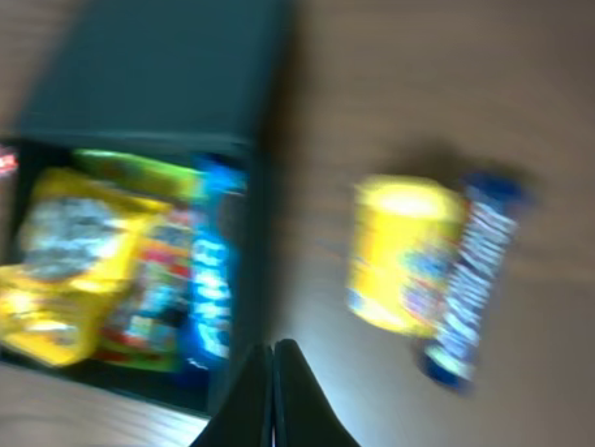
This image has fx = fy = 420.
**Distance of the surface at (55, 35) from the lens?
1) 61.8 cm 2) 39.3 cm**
2

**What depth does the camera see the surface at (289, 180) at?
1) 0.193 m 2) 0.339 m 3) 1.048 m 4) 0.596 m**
2

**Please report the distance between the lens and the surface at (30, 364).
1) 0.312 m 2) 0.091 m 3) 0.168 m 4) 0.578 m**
1

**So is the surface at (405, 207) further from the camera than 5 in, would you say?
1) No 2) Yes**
2

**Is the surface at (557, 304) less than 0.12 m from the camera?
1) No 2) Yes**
1

